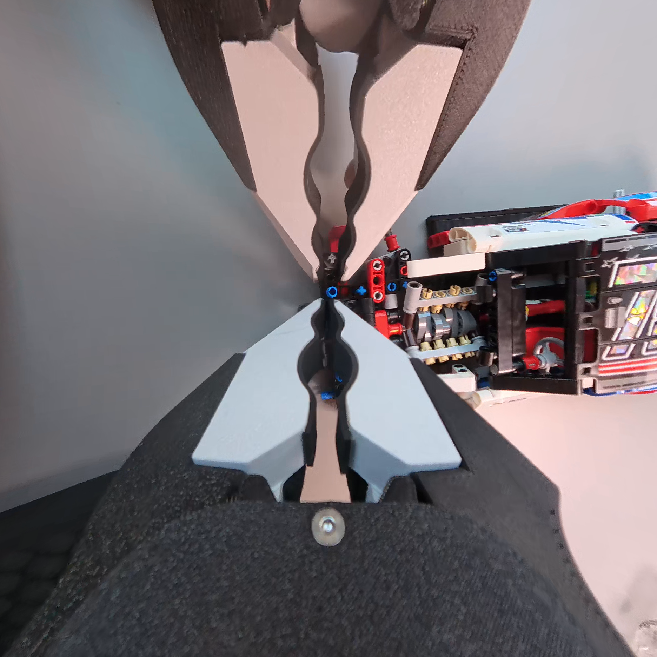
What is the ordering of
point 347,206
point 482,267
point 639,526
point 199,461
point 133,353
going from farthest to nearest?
point 639,526 → point 133,353 → point 482,267 → point 347,206 → point 199,461

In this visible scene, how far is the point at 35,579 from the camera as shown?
15.1 centimetres

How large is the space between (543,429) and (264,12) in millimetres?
280

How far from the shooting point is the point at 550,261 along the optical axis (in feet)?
0.434

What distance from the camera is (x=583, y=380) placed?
0.449 feet

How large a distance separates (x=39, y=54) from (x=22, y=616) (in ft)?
0.951

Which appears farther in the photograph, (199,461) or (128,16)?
(128,16)

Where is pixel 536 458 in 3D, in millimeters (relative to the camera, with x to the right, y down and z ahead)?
(161, 101, 219)

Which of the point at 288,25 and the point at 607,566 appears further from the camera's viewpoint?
the point at 607,566

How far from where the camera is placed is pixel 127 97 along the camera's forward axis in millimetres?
147

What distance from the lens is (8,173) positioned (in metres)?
0.143

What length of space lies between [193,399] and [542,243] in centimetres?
16.8

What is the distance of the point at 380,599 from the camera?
0.042 m

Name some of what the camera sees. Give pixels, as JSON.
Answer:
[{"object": "blue pin", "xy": [331, 291]}]

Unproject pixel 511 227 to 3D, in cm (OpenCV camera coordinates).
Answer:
(9.5, -5.3, 14.7)

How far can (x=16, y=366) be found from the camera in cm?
15.5

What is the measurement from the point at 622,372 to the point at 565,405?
0.096 metres

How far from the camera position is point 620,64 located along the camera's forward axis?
0.185 meters
